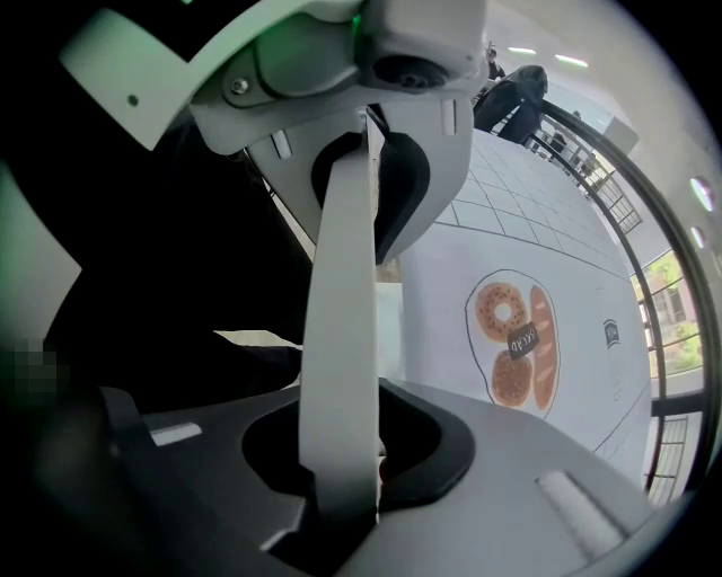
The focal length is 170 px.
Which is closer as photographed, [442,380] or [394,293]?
[442,380]

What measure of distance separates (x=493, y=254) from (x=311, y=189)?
19.0cm

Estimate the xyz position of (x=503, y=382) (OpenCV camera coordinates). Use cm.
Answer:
(12.0, 7.6, 10.8)

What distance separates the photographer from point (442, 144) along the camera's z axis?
2.17 inches

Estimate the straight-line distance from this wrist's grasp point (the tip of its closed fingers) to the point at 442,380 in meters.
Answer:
0.071

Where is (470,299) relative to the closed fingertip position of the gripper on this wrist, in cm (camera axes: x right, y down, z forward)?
(10.7, -4.7, 3.2)

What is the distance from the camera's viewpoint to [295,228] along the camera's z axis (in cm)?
118.2

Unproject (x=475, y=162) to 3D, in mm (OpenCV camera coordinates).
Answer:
(224, -254, 248)

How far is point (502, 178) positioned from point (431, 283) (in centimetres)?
30.4

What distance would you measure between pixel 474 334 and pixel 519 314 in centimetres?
6.1

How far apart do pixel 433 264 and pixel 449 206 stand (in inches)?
3.84

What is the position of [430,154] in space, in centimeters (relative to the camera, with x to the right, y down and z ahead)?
(3.0, -6.0, 5.9)

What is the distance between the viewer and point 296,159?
0.198 ft

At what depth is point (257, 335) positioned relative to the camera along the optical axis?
0.864 meters

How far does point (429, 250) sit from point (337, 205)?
0.117m

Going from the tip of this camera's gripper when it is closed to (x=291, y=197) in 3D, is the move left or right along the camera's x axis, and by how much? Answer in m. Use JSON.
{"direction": "left", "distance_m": 0.028}

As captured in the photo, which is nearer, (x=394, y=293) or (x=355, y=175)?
(x=355, y=175)

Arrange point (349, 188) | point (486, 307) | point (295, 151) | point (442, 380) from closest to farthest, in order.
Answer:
point (295, 151) → point (349, 188) → point (442, 380) → point (486, 307)

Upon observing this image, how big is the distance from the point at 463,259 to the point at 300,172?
0.524ft

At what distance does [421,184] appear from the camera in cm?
7.3

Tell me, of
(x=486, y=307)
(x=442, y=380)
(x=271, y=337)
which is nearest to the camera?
(x=442, y=380)

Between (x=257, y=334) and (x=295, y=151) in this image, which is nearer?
(x=295, y=151)

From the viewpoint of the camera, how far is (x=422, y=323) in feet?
0.434

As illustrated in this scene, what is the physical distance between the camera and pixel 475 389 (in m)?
0.109

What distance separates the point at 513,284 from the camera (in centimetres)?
14.4

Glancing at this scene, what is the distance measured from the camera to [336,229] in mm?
68

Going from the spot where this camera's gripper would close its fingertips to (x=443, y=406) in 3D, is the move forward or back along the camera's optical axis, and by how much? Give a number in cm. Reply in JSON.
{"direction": "back", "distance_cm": 4.7}
